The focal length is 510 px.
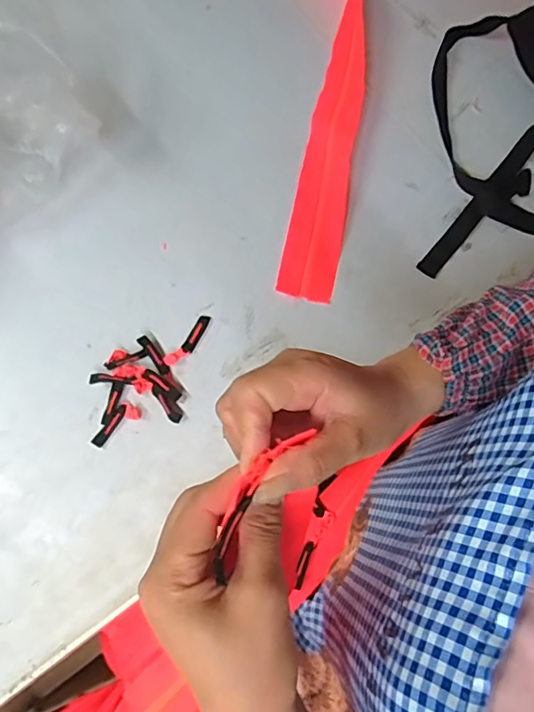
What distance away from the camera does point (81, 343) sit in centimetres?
57.2

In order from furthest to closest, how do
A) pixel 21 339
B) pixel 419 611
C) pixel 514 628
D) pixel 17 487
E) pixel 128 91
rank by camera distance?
pixel 128 91 → pixel 21 339 → pixel 17 487 → pixel 419 611 → pixel 514 628

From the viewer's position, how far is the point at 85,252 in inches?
23.71

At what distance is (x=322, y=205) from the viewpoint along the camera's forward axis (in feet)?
1.94

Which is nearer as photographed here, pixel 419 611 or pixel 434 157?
pixel 419 611

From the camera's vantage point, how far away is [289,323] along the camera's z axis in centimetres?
55.6

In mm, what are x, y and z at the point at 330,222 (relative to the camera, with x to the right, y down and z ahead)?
(77, -147, 580)

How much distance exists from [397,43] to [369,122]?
13.1 cm

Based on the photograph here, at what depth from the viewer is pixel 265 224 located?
601 millimetres

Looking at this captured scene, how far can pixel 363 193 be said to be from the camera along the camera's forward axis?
59.5 cm

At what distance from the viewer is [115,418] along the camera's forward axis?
0.54 metres

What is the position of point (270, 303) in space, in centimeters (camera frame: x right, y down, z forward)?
(1.0, -5.5, 56.2)

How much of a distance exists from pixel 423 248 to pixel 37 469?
0.46 m

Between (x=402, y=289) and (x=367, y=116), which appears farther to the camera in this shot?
(x=367, y=116)

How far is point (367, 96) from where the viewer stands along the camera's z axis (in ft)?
2.08

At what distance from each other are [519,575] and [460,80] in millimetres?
631

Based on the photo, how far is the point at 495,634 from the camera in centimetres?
18.8

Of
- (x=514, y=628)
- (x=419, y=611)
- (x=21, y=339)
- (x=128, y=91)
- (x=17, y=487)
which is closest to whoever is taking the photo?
(x=514, y=628)

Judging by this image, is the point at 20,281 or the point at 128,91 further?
the point at 128,91

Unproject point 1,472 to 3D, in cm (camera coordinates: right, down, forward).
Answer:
(-25.4, 11.7, 53.4)

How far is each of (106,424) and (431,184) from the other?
0.45 metres

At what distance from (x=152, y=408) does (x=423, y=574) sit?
357 millimetres

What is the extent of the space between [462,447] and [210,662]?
178 mm
